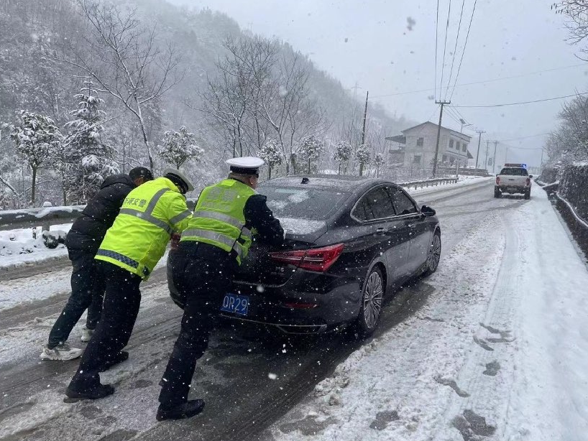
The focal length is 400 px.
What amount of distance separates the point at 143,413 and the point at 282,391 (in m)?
1.03

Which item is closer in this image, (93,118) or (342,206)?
(342,206)

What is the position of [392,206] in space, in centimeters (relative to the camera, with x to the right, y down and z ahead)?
(128, -18, 519)

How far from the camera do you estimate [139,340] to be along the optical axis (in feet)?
13.0

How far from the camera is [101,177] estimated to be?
15083mm

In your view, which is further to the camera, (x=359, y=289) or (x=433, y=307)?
(x=433, y=307)

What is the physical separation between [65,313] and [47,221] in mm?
5047

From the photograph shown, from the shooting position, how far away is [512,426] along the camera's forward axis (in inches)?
110

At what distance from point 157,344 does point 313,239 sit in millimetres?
1845

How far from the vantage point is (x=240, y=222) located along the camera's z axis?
116 inches

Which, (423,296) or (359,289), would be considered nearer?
(359,289)

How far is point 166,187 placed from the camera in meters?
3.17

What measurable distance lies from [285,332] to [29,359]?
7.54ft

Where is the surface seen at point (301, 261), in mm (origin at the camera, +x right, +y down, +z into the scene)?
(65, 358, 3471)

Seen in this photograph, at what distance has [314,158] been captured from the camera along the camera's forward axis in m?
26.2

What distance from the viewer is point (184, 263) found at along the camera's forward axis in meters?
2.83

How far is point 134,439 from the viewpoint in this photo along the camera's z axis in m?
2.54

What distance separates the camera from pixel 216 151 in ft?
238

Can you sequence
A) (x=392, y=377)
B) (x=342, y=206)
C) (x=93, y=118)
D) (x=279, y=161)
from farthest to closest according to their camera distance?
(x=279, y=161)
(x=93, y=118)
(x=342, y=206)
(x=392, y=377)

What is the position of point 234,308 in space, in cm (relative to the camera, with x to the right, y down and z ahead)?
(-52, 77, 352)

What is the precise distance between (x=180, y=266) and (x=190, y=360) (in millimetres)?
661

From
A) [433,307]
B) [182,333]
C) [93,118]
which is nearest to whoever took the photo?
[182,333]

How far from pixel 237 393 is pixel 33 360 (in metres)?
1.93
